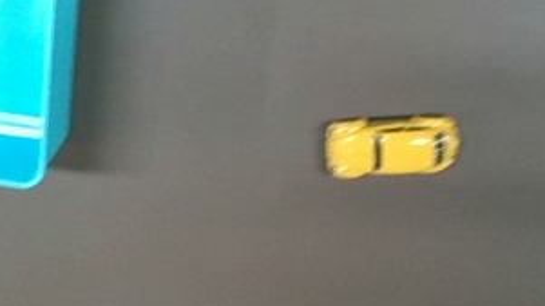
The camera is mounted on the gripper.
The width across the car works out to 5 cm.
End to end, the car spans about 11 cm.
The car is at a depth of 56 cm.
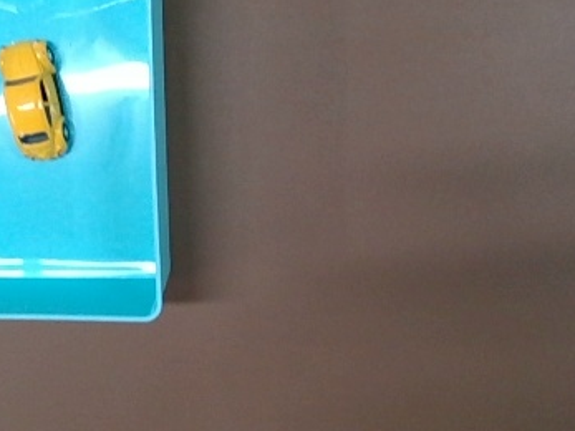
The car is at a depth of 56 cm.
